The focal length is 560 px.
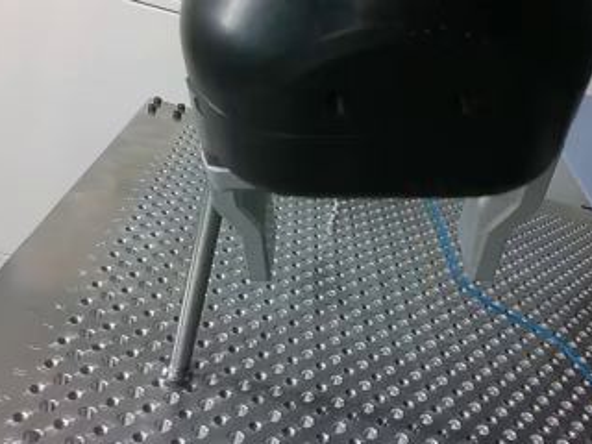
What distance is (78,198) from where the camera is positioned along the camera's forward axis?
49.2 centimetres

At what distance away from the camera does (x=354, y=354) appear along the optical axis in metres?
0.400

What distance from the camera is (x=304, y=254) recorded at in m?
0.503

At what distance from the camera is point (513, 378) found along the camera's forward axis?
1.385 ft

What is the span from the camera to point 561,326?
1.650 ft

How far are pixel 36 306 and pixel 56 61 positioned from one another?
95.5cm

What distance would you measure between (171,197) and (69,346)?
217 mm

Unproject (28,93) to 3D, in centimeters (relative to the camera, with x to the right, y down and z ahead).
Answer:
(-55.4, -26.7, 121.7)

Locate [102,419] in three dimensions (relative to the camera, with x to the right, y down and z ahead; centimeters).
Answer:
(-10.3, 10.5, 30.5)

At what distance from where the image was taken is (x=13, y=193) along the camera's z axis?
1.330 meters

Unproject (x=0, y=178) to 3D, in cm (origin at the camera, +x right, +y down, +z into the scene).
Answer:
(-66.2, -9.7, 131.4)

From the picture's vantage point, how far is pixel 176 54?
1171mm

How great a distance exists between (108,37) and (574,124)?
94.9 centimetres

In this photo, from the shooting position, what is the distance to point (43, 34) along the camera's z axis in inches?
45.58

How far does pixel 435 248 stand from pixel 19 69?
99.6 centimetres

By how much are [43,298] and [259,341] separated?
0.469ft

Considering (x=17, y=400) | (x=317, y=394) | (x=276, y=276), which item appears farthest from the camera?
(x=276, y=276)

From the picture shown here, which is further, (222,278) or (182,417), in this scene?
(222,278)

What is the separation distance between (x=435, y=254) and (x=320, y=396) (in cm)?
25.9

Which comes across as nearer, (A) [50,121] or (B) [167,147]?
(B) [167,147]

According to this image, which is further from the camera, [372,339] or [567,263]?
[567,263]

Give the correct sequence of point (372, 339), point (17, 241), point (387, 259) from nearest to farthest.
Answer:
point (372, 339) → point (387, 259) → point (17, 241)

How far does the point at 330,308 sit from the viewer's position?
446 mm
